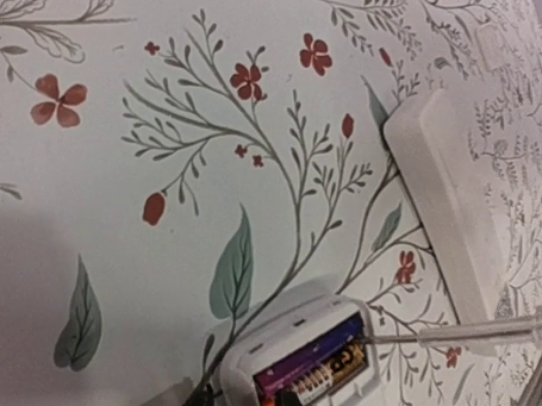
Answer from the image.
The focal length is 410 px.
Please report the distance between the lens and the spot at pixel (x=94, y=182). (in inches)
3.6
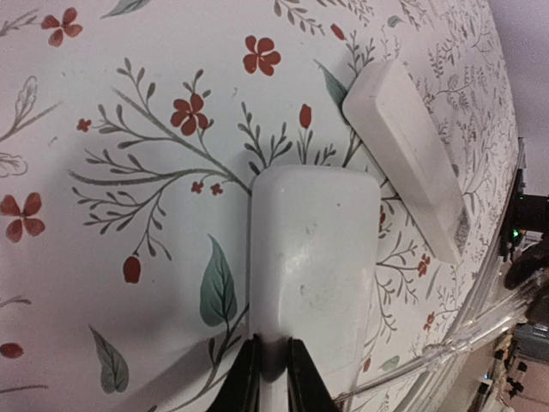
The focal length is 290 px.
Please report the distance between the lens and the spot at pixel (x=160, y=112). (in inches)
3.1
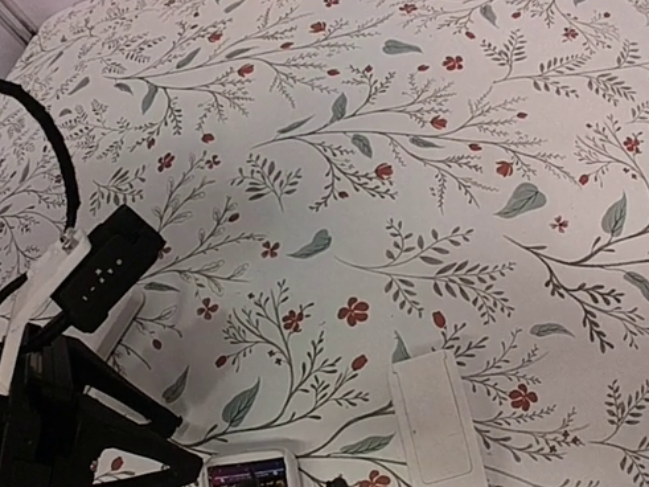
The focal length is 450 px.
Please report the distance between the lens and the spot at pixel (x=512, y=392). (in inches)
8.3
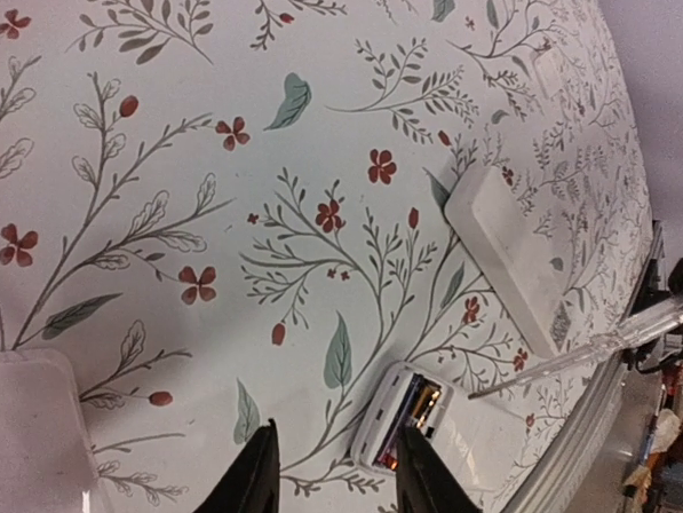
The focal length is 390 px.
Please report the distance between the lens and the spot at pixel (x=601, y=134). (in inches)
13.5
